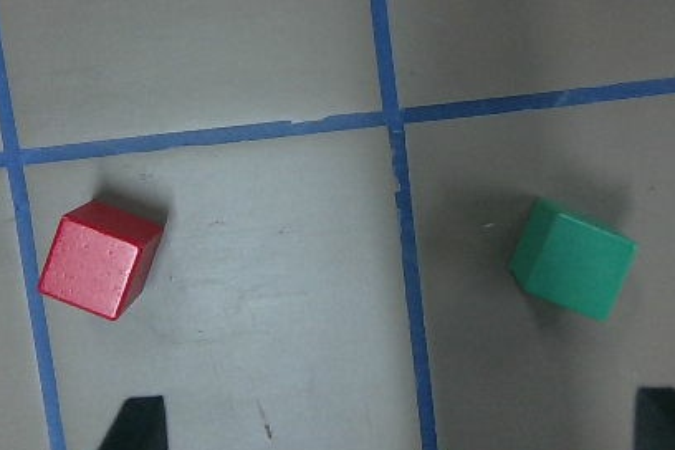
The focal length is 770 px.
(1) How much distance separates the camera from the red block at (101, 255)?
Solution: Its depth is about 43.1cm.
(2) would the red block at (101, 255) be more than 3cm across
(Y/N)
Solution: Y
